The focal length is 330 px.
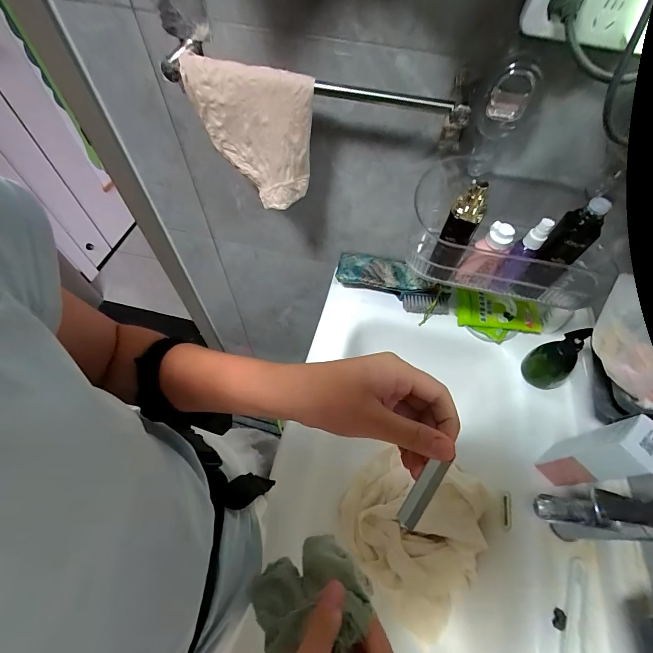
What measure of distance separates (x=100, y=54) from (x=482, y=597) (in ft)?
3.27

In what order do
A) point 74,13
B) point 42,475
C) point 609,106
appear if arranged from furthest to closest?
point 74,13 → point 609,106 → point 42,475

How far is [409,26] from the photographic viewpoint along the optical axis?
0.42 metres

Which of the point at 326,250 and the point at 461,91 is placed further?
the point at 326,250

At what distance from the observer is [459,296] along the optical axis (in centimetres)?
68.0

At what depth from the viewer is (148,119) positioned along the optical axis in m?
0.56

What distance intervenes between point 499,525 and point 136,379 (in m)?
0.57

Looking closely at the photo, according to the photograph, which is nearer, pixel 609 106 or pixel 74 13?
pixel 609 106

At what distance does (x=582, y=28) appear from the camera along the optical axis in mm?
317

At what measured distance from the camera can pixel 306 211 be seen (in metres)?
0.63

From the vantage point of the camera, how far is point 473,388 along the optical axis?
63.7 centimetres

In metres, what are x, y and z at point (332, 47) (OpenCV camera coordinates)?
(0.009, -0.372, 0.446)

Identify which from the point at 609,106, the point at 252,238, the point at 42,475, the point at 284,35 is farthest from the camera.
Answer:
the point at 252,238

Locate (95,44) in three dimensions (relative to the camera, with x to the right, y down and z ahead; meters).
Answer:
(-0.341, -0.415, 0.493)

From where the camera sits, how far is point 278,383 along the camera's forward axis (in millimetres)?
228

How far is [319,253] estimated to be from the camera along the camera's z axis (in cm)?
72.7

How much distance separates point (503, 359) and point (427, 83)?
478 millimetres

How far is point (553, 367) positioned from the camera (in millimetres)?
562

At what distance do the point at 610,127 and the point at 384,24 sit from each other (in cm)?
27.7

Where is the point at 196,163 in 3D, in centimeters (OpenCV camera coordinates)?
(-23.9, -30.0, 61.4)

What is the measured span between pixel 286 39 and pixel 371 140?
6.42 inches

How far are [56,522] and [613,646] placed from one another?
611mm

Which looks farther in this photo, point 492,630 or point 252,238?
point 252,238
